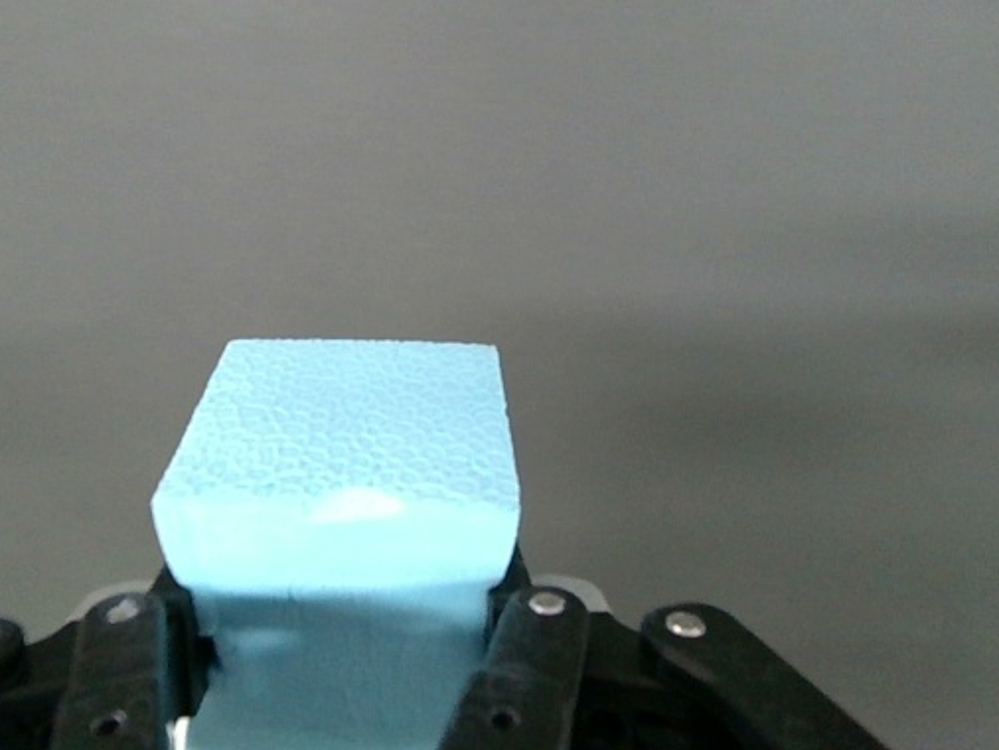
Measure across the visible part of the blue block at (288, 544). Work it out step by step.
True size ≈ 5.4 cm
Endpoints: (160, 544), (514, 544)
Size in pixels = 514 − 160 = 354 px
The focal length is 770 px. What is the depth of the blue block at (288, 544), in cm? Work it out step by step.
Depth = focal length × true size / size in pixels = 770 × 5.4 / 354 = 11.7 cm
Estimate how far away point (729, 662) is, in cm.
10.0
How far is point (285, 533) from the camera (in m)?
0.114
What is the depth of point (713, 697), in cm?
9.5
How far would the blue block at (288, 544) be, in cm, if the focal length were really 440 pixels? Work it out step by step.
Depth = focal length × true size / size in pixels = 440 × 5.4 / 354 = 6.7 cm
